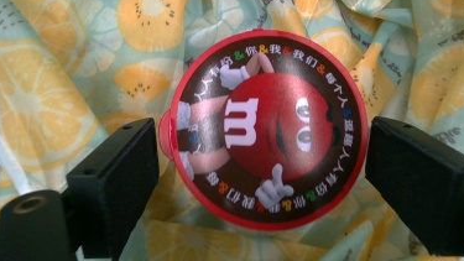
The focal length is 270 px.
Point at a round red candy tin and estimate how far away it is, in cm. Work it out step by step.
Position in the image: (262, 132)
Edge pixels: (196, 59), (338, 201)
Apparent size = sqrt((338 - 196)^2 + (201 - 59)^2) = 201 px
Actual size ≈ 6.0 cm
Distance = focal length * actual size / apparent size = 270 * 6.0 / 201 = 8.1 cm
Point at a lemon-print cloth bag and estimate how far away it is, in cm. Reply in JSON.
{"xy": [95, 31], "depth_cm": 14.1}
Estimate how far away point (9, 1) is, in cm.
10.5
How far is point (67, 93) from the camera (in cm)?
10.7
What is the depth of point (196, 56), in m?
0.153
